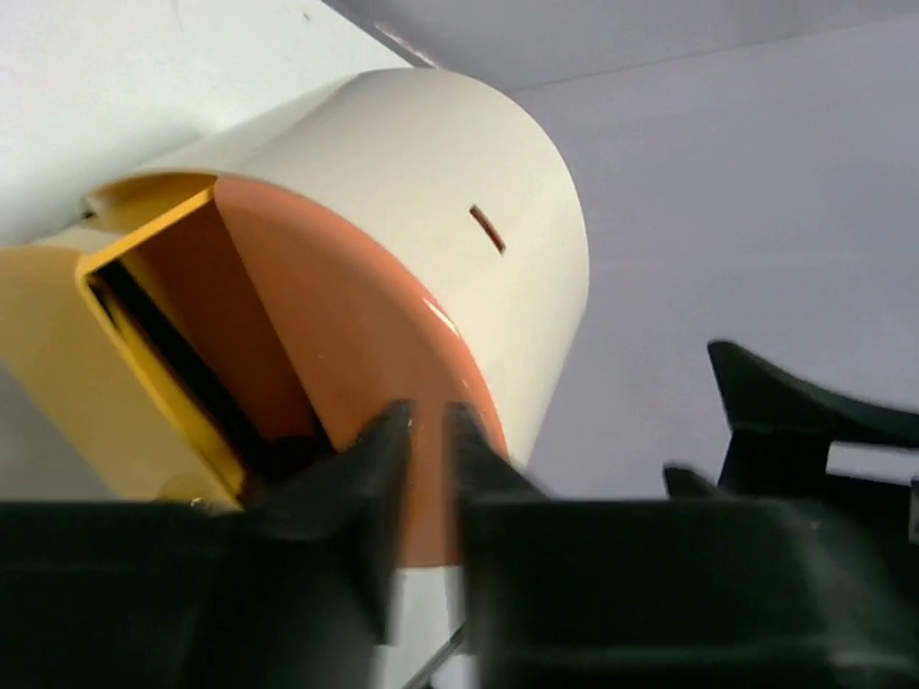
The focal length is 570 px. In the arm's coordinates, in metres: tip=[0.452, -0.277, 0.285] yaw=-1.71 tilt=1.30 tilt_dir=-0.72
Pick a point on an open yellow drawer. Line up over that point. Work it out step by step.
Open yellow drawer: at (65, 366)
Spot straight below the gripper: (182, 404)
Gap right in the image ≈ -0.025 m
Gap up in the image ≈ 0.013 m
Image right, in the arm's axes = (cos(yaw), sin(yaw)) = (cos(-1.71), sin(-1.71)) = (-0.139, -0.990)
Image up, in the arm's axes = (-sin(yaw), cos(yaw)) = (0.990, -0.139)
Move = gap right × image right + gap up × image up = -0.025 × (-0.139, -0.990) + 0.013 × (0.990, -0.139) = (0.016, 0.023) m
Goal = tip + move = (0.452, -0.277) + (0.016, 0.023) = (0.468, -0.254) m
Length of the move = √(0.016² + 0.023²) = 0.028 m
Lined up already (within 0.02 m)? 0.028 ≥ 0.02, so no
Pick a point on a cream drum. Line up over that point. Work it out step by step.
Cream drum: at (431, 158)
Spot straight below the gripper: (182, 404)
Gap right in the image ≈ 0.068 m
Gap up in the image ≈ 0.100 m
Image right, in the arm's axes = (cos(yaw), sin(yaw)) = (cos(-1.71), sin(-1.71)) = (-0.139, -0.990)
Image up, in the arm's axes = (-sin(yaw), cos(yaw)) = (0.990, -0.139)
Move = gap right × image right + gap up × image up = 0.068 × (-0.139, -0.990) + 0.100 × (0.990, -0.139) = (0.090, -0.081) m
Goal = tip + move = (0.452, -0.277) + (0.090, -0.081) = (0.542, -0.358) m
Length of the move = √(0.090² + (-0.081)²) = 0.121 m
Lined up already (within 0.02 m)? 0.121 ≥ 0.02, so no
